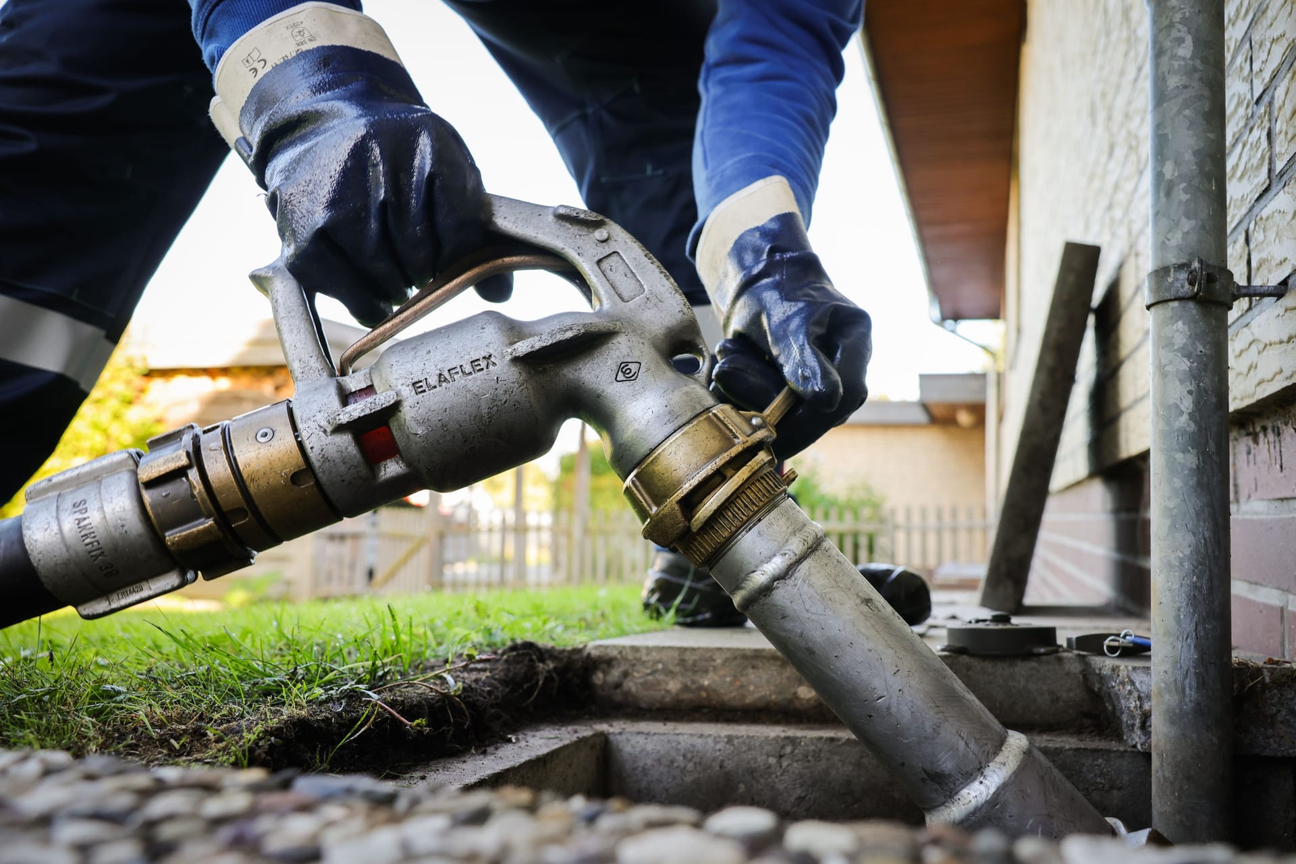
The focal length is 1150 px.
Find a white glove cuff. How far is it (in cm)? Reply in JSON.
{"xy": [734, 225], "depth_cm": 92.1}
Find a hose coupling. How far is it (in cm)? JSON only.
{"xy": [173, 511], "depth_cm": 78.1}
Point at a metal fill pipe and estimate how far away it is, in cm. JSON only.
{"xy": [894, 687], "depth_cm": 69.6}
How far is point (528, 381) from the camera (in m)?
0.772
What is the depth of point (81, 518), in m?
0.783
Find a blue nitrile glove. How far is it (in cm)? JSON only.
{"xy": [780, 318], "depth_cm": 84.6}
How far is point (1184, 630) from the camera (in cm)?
75.1
